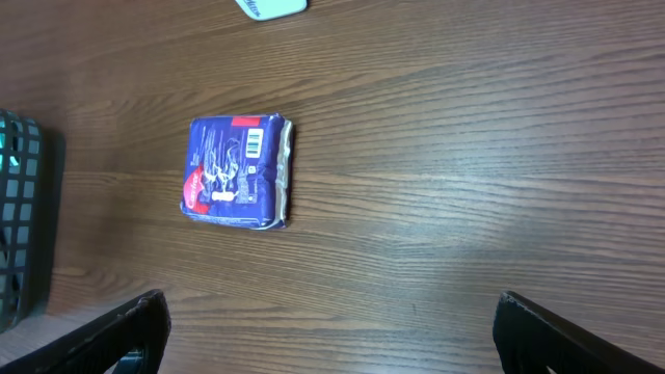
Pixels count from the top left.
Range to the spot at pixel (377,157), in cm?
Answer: 38.5 centimeters
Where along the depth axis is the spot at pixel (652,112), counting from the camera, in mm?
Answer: 296 millimeters
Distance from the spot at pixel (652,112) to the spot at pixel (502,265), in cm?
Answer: 18.7 centimeters
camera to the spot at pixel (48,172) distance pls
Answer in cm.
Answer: 57.1 centimeters
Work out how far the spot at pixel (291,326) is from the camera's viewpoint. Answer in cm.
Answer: 40.4 centimeters
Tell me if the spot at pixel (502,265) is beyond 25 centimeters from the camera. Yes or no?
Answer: yes
